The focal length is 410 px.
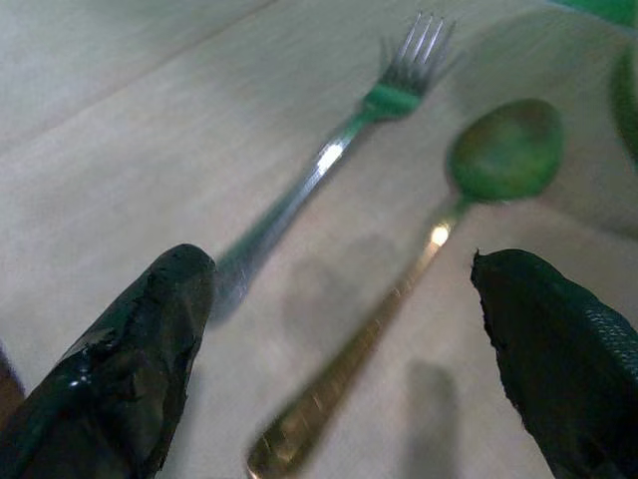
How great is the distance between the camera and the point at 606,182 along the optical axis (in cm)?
15.8

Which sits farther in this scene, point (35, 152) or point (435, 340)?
point (35, 152)

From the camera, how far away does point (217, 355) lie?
13.2 centimetres

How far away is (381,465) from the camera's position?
11.2 cm

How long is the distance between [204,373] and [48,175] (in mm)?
124

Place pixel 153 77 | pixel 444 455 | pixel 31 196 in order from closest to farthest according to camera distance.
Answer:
pixel 444 455, pixel 31 196, pixel 153 77

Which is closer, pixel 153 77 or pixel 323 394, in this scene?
pixel 323 394

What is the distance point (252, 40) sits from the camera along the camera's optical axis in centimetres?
23.0

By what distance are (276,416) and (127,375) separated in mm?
69

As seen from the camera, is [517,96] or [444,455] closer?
[444,455]

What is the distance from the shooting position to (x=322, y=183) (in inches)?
6.60

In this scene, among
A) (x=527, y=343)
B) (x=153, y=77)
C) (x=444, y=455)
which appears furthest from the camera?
(x=153, y=77)

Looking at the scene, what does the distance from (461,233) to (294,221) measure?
0.208ft

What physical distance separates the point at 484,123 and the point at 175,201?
0.449ft

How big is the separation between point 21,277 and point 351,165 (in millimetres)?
137

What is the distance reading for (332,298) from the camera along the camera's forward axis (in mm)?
140

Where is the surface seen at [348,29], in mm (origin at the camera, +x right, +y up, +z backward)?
(16, 118, -229)

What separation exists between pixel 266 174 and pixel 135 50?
0.131 m

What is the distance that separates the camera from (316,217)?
159mm

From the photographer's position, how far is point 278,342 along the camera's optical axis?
0.436 feet

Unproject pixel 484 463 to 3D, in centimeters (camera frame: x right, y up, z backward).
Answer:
(4.6, -6.3, -11.1)

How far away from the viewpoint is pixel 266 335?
13.4 cm

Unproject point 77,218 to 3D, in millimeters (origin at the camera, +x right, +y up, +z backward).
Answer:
(-102, 7, -167)
